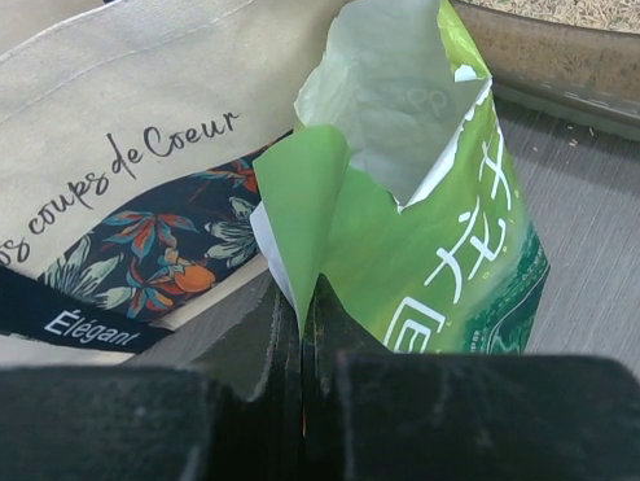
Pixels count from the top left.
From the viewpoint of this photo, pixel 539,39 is 31.5 cm away.
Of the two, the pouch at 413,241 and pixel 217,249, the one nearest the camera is the pouch at 413,241.
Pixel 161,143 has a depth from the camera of 26.1 cm.
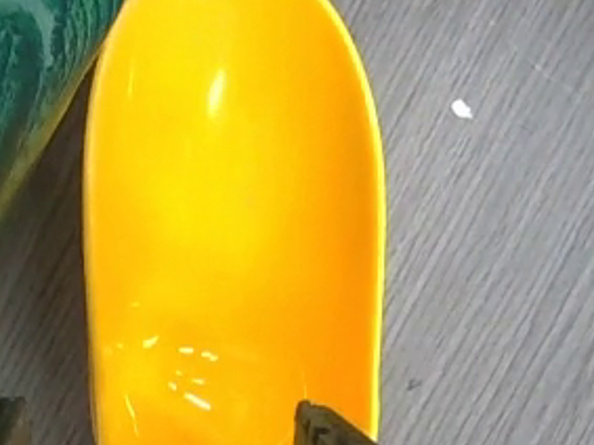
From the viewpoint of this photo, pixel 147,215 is 15.6 cm away.
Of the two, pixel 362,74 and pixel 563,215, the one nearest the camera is pixel 362,74.
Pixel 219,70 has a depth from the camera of 15.4 cm.
